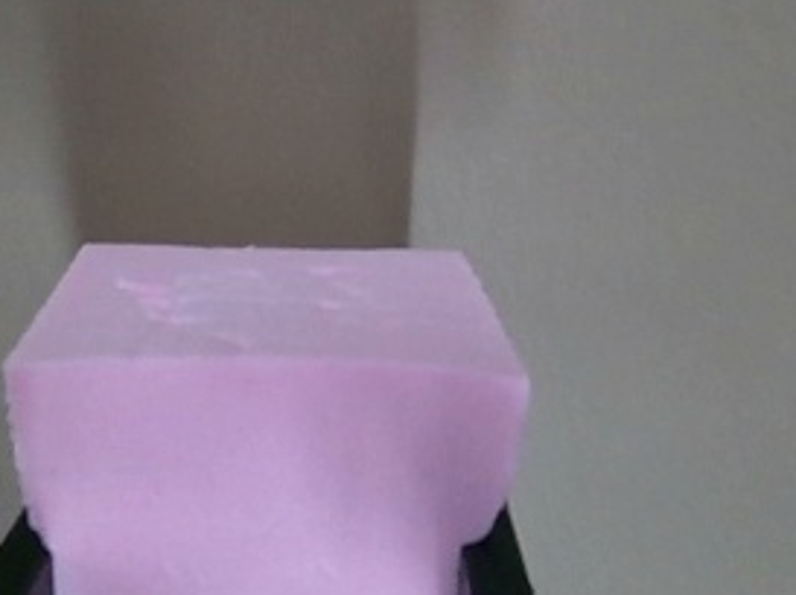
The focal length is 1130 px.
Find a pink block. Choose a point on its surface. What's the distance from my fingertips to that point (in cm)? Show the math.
Where the fingertips would meet: at (267, 585), depth: about 16.4 cm
Pink block: at (266, 436), depth: about 13.5 cm
Forward = object depth - fingertip depth = 13.5 - 16.4 = -2.9 cm
Right of the fingertips: about 0.2 cm
Down from the fingertips: about -2.9 cm
Straight-line distance = sqrt(forward^2 + right^2 + down^2) = sqrt((-2.9)^2 + 0.2^2 + (-2.9)^2) = 4.1 cm
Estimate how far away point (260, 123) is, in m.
0.221
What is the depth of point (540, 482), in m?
0.247
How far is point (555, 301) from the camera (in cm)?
23.5
